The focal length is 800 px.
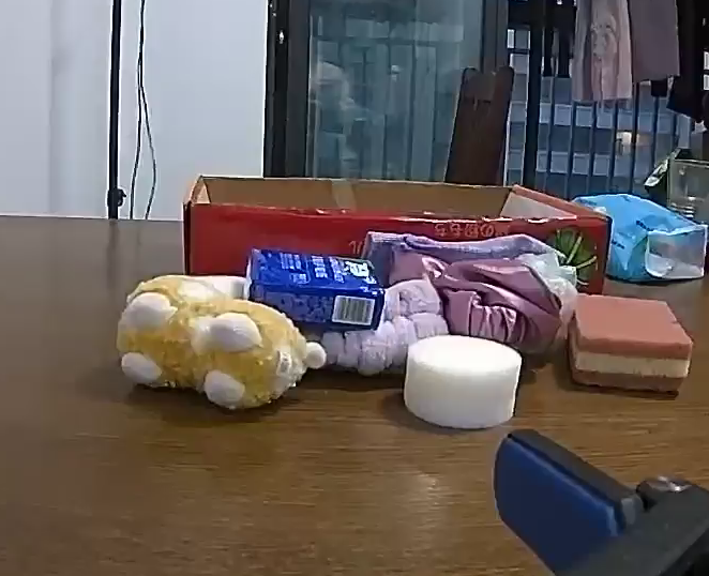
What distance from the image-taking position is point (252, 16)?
203.7cm

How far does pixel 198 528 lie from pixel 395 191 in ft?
1.82

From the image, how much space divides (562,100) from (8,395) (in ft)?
12.01

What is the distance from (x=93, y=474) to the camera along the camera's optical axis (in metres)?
0.32

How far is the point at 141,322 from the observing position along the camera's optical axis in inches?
15.63

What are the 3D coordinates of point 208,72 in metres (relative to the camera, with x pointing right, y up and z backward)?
(-0.383, 0.574, -2.051)

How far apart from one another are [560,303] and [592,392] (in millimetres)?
55

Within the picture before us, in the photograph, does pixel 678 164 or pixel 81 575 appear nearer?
pixel 81 575

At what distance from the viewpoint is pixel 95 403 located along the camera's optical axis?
0.39 m

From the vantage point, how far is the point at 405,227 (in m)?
0.57

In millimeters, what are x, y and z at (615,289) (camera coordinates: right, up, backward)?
(237, -3, -699)

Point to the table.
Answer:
[247, 523]

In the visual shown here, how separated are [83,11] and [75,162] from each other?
0.42 m

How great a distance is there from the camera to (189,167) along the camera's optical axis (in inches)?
82.59

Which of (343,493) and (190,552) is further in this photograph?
(343,493)

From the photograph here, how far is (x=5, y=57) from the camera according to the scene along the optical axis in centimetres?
165.2

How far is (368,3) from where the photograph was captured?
87.38 inches

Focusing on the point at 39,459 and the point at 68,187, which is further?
the point at 68,187
